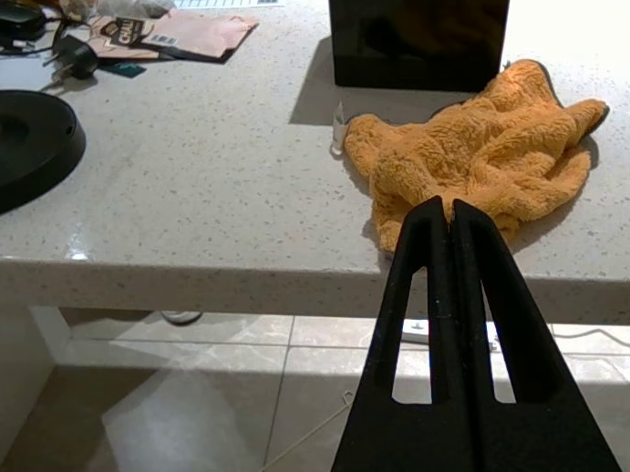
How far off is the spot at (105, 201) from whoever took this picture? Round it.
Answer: 0.41 m
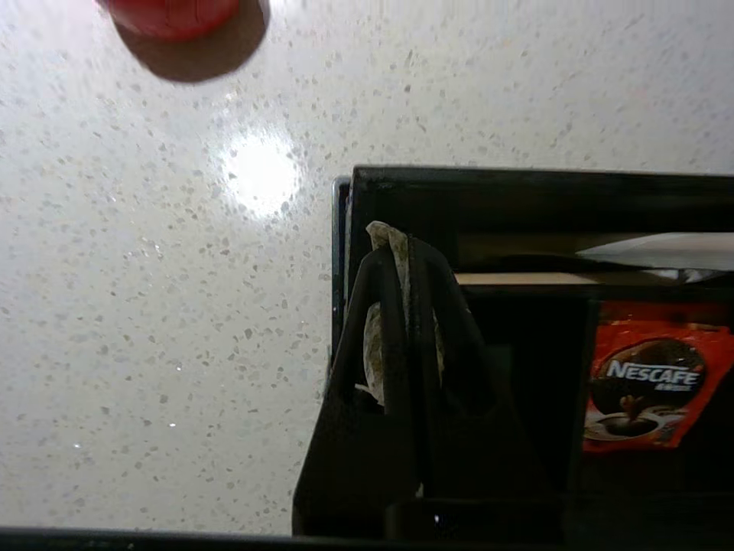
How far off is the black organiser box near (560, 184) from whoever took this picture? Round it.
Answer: 0.16 m
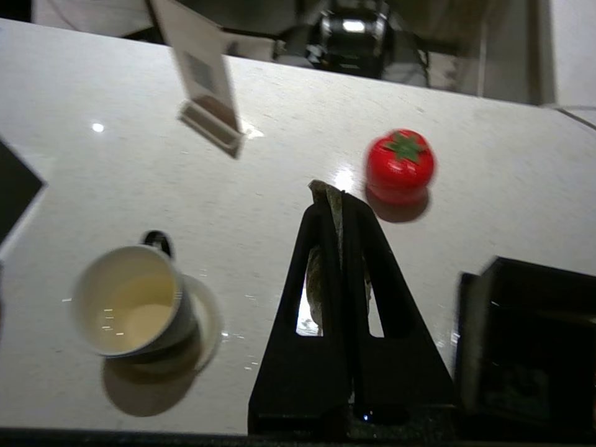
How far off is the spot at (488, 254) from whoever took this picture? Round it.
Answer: 0.41 m
